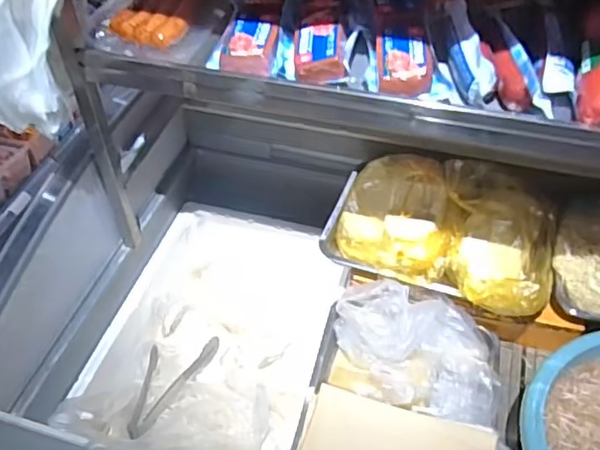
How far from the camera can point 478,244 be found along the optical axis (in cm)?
96.8

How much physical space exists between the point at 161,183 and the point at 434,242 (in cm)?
56.8

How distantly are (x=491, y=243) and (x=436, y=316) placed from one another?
0.191 m

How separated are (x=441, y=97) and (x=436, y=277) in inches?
12.92

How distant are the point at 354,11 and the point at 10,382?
73.0cm

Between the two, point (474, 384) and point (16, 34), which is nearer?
point (16, 34)

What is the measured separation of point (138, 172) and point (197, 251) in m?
0.238

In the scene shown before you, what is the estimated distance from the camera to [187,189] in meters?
1.264

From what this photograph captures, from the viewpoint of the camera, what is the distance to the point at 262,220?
1.338 metres

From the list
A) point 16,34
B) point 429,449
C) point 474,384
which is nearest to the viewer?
point 16,34

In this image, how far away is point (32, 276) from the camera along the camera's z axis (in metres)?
0.830

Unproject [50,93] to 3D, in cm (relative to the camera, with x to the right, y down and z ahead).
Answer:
(-31.5, -16.2, 71.1)

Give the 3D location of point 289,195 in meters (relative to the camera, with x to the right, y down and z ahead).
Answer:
(-0.028, -0.064, 1.333)

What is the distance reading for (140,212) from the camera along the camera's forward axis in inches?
43.24

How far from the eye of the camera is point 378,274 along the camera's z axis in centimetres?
95.7

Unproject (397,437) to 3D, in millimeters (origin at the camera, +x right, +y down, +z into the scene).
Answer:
(137, 303, 773)

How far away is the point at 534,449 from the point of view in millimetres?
711

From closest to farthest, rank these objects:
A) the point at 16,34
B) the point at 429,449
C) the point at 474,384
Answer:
the point at 16,34
the point at 429,449
the point at 474,384

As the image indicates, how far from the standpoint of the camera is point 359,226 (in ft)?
3.206

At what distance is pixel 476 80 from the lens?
688 mm

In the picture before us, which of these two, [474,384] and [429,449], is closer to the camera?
[429,449]

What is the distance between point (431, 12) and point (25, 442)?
791mm
